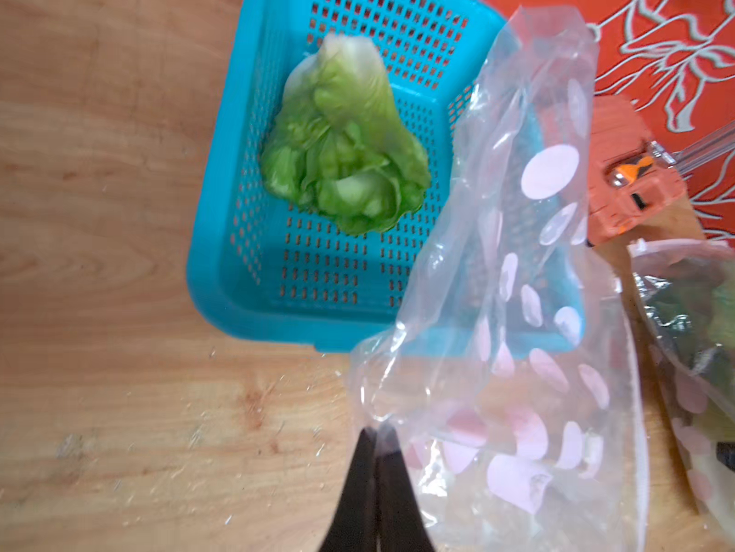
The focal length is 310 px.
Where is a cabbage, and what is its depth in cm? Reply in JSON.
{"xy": [342, 156], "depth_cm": 21.9}
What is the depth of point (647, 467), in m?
0.332
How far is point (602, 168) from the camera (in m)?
0.415
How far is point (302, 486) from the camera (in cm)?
21.8
